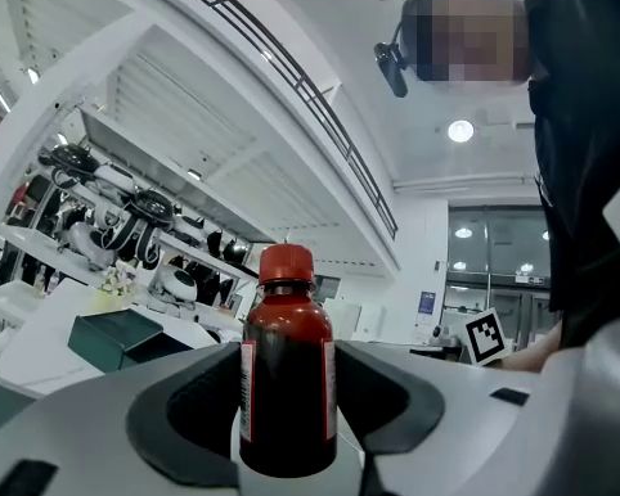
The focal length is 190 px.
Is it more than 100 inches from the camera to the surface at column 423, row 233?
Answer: yes
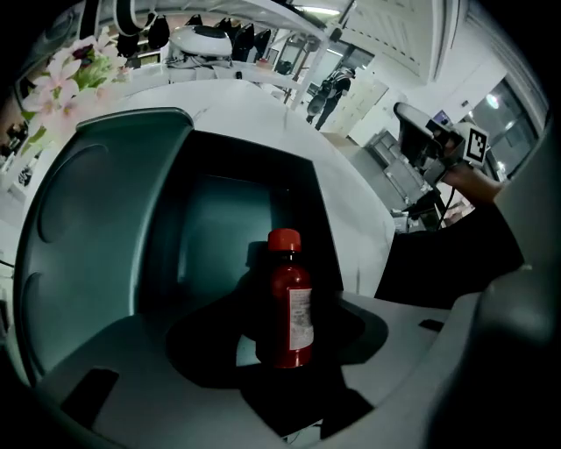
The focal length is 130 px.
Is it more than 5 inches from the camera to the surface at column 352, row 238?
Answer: yes
